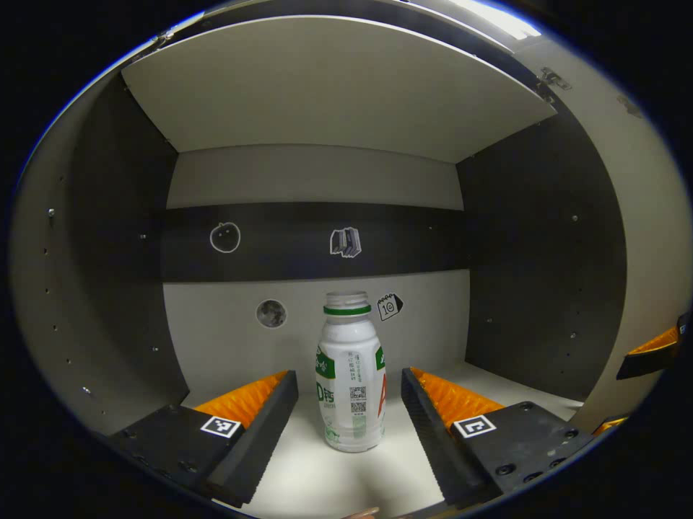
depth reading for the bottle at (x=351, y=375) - 15.8cm
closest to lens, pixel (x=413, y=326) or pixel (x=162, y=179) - pixel (x=162, y=179)
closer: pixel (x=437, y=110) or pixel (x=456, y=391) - pixel (x=456, y=391)
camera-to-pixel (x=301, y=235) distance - 30.0cm
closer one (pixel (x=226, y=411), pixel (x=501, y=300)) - pixel (x=226, y=411)
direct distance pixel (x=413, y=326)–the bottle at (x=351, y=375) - 20.7cm
